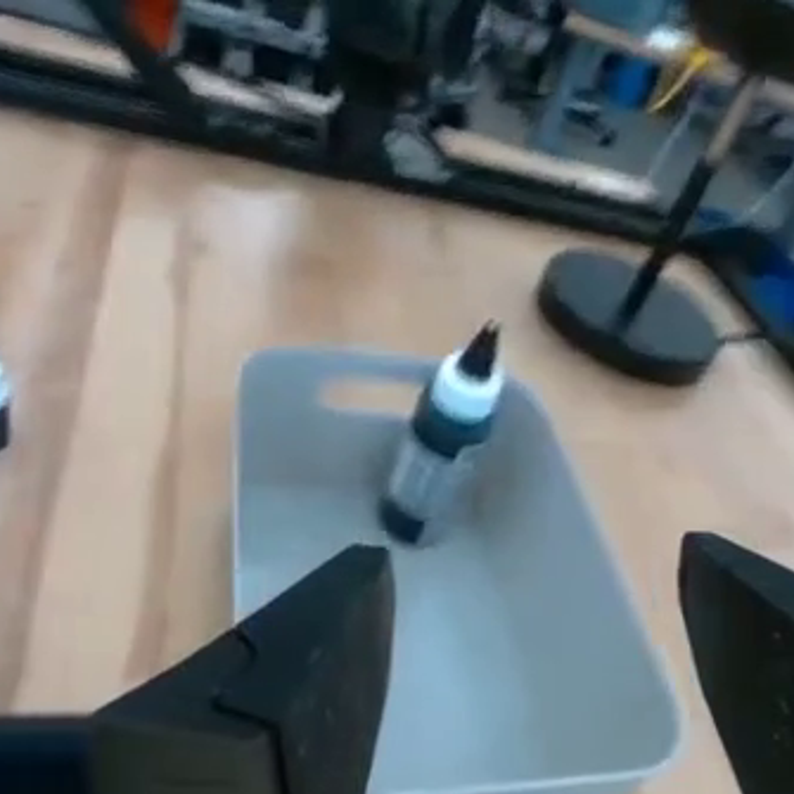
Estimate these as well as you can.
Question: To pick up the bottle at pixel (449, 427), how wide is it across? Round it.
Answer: 3 centimeters

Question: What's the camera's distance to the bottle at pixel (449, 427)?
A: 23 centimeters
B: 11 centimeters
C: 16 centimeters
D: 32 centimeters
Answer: D

